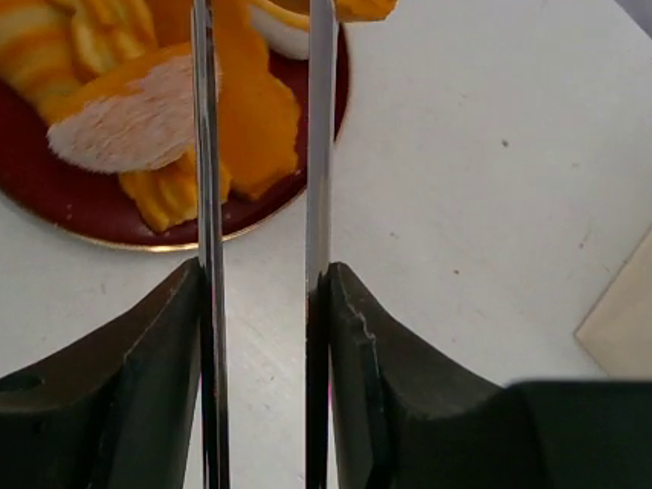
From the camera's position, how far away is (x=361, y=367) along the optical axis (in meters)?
0.086

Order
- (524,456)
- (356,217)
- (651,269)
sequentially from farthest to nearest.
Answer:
(651,269) → (356,217) → (524,456)

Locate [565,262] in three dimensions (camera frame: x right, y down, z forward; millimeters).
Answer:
(210, 15, 538)

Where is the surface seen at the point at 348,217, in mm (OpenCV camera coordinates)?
(18, -22, 481)

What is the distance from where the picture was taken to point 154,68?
326 millimetres

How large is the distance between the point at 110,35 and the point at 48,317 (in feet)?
0.638

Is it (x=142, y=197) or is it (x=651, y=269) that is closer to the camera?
(x=142, y=197)

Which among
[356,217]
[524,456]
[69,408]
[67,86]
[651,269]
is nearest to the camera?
[524,456]

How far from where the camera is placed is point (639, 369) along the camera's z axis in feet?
1.597

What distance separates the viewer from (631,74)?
596mm

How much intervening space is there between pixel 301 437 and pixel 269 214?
0.539ft

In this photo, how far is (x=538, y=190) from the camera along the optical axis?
0.541 m

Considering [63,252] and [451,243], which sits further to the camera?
[451,243]

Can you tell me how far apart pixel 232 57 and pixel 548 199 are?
0.310m

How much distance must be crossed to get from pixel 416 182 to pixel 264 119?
15.3 cm

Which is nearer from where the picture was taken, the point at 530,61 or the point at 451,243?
the point at 451,243

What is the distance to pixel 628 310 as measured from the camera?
0.511m

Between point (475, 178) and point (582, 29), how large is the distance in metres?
0.205

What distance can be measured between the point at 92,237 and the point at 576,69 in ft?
1.527

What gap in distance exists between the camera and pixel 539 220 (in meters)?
0.536

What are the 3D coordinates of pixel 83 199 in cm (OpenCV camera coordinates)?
(-17.3, -3.2, 41.5)

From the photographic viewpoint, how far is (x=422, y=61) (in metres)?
0.524

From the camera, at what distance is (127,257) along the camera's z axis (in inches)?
16.70
